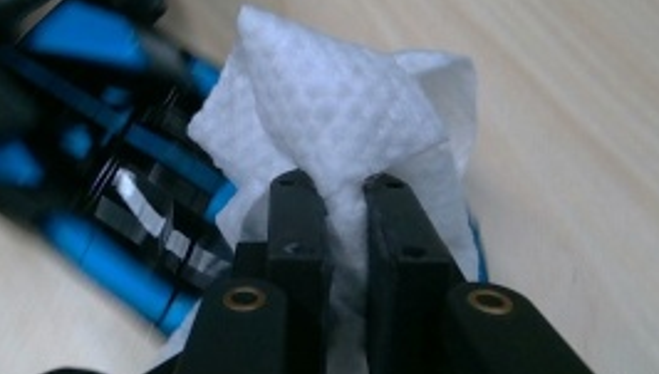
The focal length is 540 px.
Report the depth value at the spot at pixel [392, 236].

The depth is 7.6 cm.

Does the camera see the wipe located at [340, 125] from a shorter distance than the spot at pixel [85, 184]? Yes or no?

yes

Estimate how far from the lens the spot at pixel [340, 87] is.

Around 9.2 cm.

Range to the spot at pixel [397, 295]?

Close to 7.1 cm.

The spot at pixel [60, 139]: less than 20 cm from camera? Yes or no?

yes

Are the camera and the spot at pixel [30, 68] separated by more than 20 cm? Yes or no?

no

